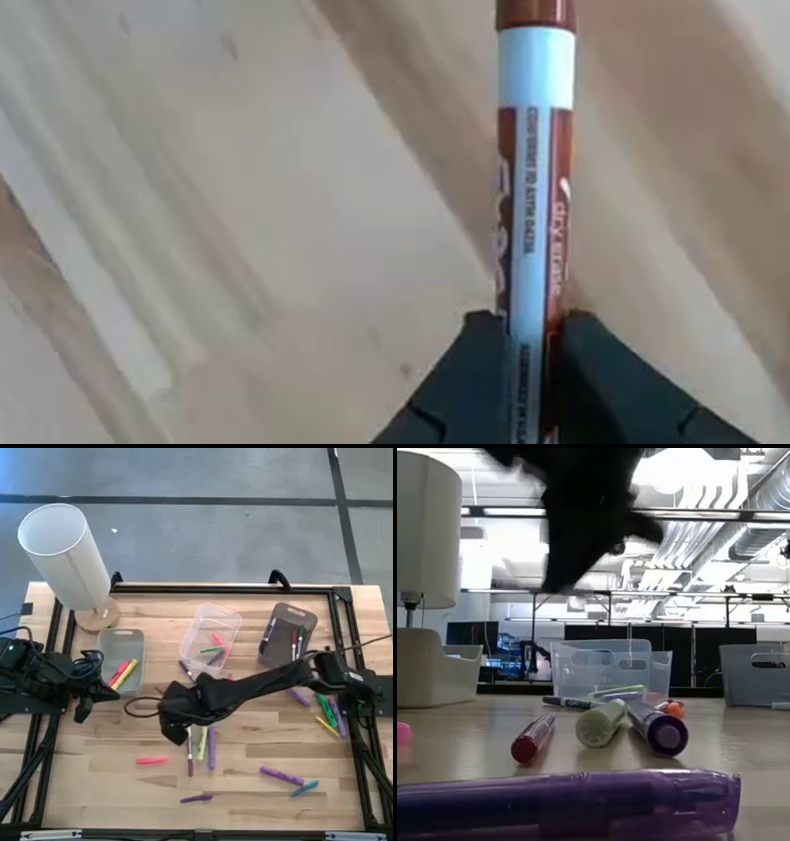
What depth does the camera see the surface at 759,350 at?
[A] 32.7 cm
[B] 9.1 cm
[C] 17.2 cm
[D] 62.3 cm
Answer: C
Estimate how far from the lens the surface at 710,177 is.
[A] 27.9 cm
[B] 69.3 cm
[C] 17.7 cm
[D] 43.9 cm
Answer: C
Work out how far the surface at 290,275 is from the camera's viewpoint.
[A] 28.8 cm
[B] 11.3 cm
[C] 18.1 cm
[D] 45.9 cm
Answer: C
